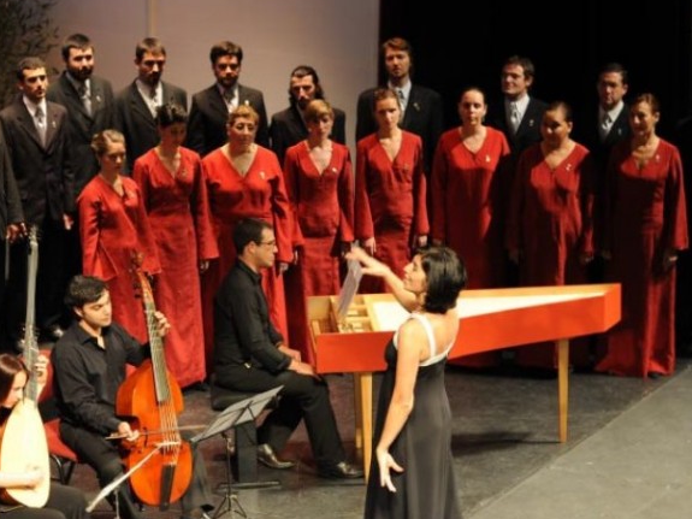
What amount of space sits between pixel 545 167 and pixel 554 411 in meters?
1.19

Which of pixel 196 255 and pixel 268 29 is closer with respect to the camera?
pixel 196 255

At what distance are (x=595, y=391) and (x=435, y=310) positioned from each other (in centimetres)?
287

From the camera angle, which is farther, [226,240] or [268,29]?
[268,29]

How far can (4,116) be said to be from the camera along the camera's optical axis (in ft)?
29.5

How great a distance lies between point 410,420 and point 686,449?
2268 millimetres

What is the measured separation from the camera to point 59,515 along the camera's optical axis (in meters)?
6.50

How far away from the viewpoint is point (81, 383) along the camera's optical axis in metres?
7.05

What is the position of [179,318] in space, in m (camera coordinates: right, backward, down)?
(-0.79, -9.00, 0.28)

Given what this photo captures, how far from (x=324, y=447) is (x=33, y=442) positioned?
1.74 m

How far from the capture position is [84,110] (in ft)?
30.9

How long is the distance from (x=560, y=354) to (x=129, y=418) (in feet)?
6.91

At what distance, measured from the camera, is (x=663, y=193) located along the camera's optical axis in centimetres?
914

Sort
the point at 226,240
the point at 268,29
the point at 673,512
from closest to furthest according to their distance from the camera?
the point at 673,512 → the point at 226,240 → the point at 268,29

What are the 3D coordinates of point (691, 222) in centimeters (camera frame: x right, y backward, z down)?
(171, -958, -18)

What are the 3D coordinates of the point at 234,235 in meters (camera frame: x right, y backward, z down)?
(-0.46, -7.82, -0.10)

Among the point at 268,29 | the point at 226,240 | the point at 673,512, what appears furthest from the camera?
the point at 268,29

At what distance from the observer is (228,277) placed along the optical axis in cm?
784

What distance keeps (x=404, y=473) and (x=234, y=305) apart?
169 centimetres

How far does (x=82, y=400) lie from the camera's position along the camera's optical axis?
7041 mm

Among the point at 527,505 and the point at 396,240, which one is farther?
the point at 396,240

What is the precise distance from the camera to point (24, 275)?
29.8 feet

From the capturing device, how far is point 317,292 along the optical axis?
914 cm
